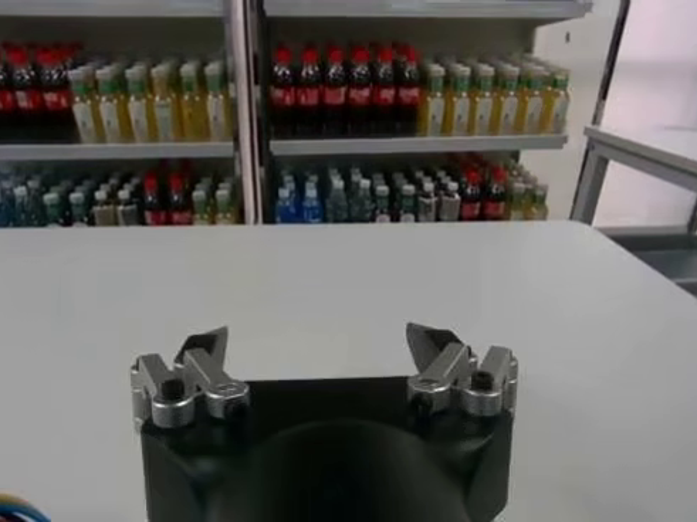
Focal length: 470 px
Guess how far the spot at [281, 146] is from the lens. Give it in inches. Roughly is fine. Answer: 52
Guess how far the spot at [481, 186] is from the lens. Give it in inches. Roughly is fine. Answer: 58
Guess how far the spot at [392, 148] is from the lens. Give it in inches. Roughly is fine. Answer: 54
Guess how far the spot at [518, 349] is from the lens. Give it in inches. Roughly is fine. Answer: 15
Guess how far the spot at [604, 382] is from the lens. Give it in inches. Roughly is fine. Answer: 14
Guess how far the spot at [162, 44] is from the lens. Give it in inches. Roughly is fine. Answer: 59
